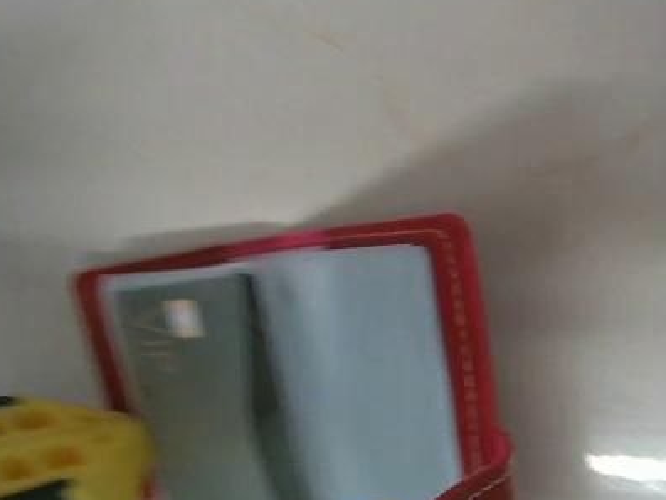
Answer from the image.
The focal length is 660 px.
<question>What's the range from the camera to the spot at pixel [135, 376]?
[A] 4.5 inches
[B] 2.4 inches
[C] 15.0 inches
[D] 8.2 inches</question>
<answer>D</answer>
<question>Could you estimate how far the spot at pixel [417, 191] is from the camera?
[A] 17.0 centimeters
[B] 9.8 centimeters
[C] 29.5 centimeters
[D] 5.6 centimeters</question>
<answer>A</answer>
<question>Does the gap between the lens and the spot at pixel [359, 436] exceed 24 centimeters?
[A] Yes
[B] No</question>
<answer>B</answer>
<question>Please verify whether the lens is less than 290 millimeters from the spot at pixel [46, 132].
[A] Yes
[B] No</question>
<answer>A</answer>
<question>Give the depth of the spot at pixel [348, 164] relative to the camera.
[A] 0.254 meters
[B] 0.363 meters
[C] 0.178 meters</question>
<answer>C</answer>
